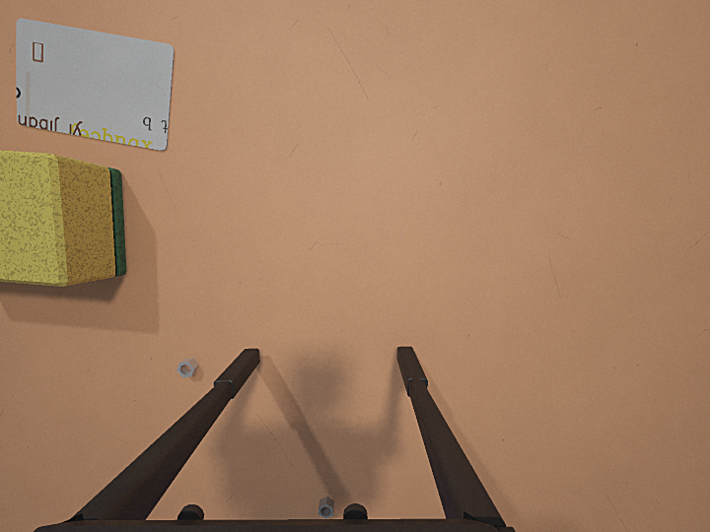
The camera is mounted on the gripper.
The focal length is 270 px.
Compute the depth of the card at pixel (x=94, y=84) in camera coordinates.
14.4 cm
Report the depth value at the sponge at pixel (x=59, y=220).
12.2 cm
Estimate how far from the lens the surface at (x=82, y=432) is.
17.6 cm
